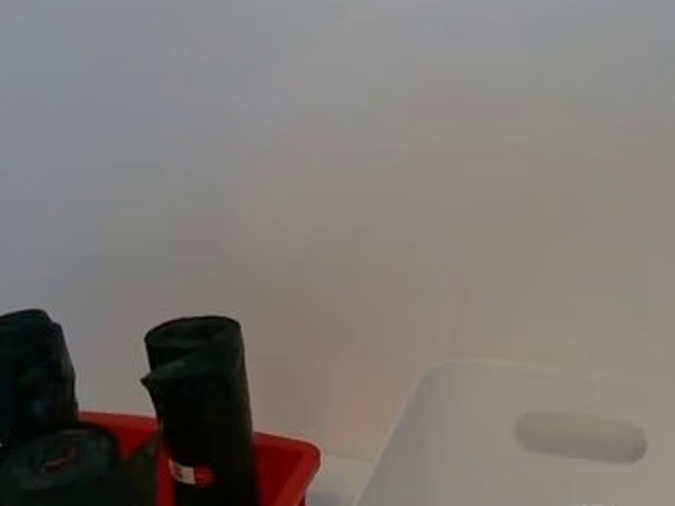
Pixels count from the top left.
<question>How much further from the lens than point 143,465 is point 281,126 in centimetres? Roughly is fine. Number only.</question>
<answer>21</answer>
<question>What's the camera-distance offset of point 133,156 beyond point 526,414 in centimetres? Roughly is fine. Number only.</question>
<answer>9</answer>
<question>How far does point 615,412 lie from the point of view of this shot in centimetres? Roughly is fine. Number only.</question>
<answer>42</answer>
<question>What's the depth to point 647,351 in centimetres? Roughly is fine. Number only.</question>
<answer>46</answer>
<question>Depth reading at point 382,74 in centimetres? Roughly is fine. Number only.</question>
<answer>46</answer>
